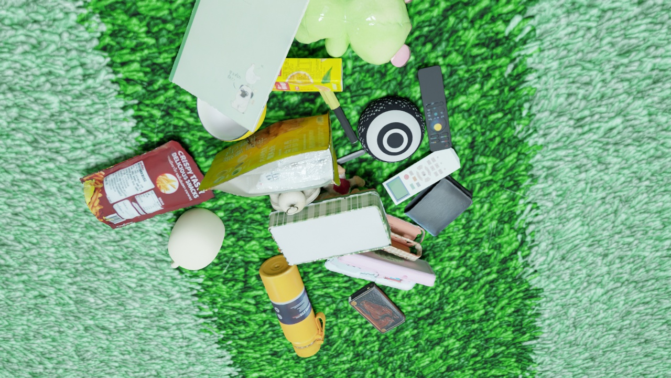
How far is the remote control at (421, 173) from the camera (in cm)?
90.3
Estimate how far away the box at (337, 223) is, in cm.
86.4
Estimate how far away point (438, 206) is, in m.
0.926
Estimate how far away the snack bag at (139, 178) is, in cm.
88.7
